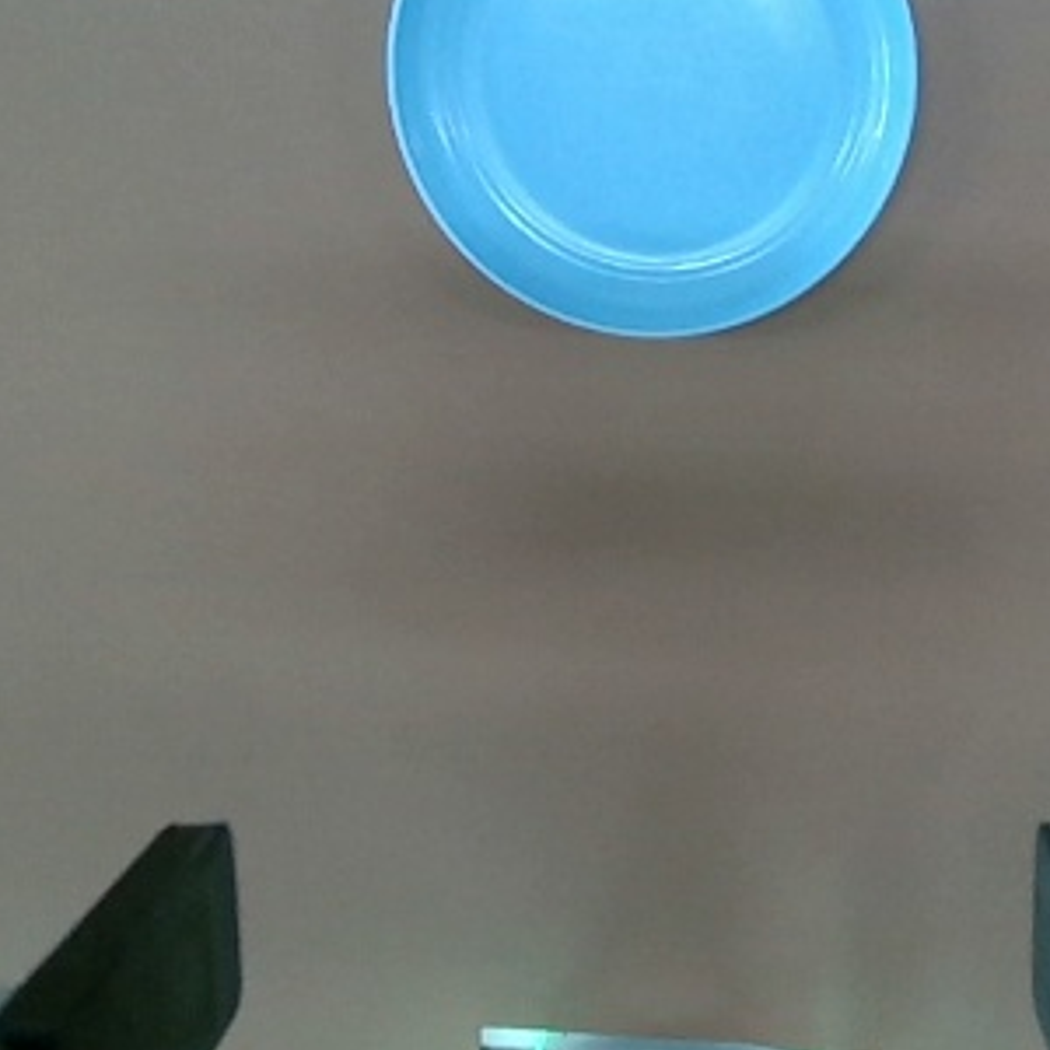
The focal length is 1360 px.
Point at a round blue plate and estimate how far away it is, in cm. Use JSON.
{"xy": [652, 71], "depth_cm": 52.1}
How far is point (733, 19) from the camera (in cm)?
51.5
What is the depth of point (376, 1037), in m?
0.66
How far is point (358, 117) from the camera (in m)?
0.54
